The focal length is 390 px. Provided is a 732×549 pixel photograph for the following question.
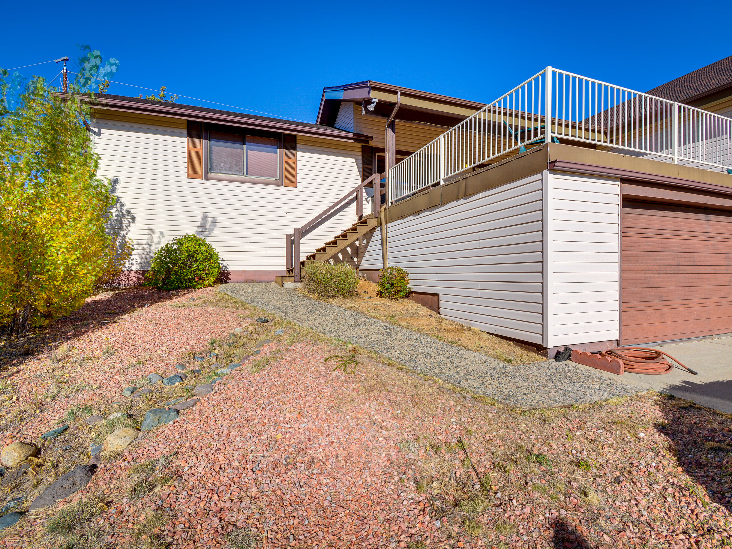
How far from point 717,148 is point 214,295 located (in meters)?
11.2

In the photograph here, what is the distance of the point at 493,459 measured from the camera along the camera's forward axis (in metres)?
2.68

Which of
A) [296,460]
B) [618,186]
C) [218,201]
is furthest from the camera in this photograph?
[218,201]

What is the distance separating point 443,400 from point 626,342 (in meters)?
3.72

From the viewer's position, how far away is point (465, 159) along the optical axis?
6784 millimetres

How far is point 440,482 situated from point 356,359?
6.05ft

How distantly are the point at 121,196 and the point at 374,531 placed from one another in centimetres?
1038

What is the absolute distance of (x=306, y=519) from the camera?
7.39 ft

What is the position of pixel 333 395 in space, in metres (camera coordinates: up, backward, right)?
(-1.07, -3.42, -0.28)

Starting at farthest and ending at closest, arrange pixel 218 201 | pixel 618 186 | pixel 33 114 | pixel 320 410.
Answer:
pixel 218 201
pixel 33 114
pixel 618 186
pixel 320 410

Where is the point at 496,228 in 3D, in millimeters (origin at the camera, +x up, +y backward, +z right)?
(692, -5710, 1960)

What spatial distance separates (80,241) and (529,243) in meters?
6.05

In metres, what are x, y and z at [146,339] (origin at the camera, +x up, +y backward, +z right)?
(-0.89, -5.38, -2.99)

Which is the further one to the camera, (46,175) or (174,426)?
(46,175)

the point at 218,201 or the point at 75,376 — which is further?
the point at 218,201

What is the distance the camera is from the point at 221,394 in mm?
3745

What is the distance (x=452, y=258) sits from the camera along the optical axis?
271 inches

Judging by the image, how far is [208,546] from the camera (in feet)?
6.76

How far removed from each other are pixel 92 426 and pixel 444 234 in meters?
5.74

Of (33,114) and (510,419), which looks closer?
(510,419)

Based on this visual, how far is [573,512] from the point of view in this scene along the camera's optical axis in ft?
7.16

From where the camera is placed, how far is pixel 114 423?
340 centimetres

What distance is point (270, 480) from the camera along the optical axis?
2.58 meters
